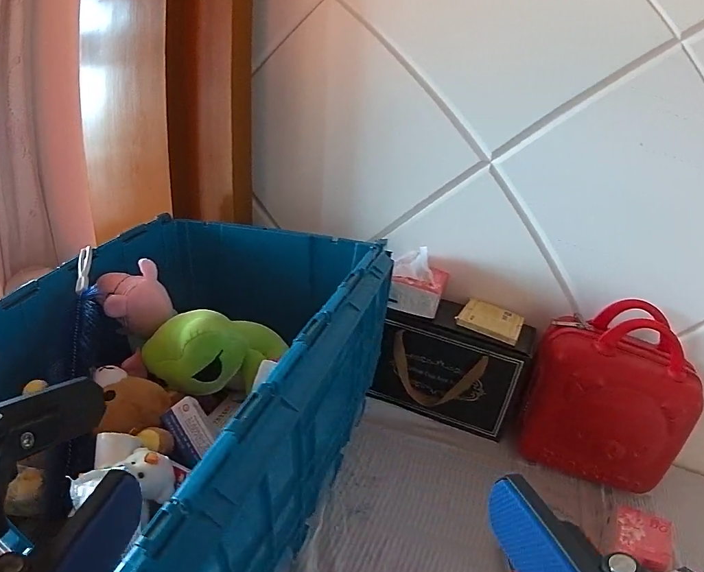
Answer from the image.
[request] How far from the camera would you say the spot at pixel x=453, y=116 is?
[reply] 0.644 m
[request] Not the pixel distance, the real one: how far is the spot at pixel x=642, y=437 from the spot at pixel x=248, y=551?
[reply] 0.575 m
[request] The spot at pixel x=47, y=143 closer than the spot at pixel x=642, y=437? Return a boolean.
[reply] False
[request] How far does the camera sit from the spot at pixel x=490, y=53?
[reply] 0.576 m
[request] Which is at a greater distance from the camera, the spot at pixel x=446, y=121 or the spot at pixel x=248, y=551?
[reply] The spot at pixel x=446, y=121
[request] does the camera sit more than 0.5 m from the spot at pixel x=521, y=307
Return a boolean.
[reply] True
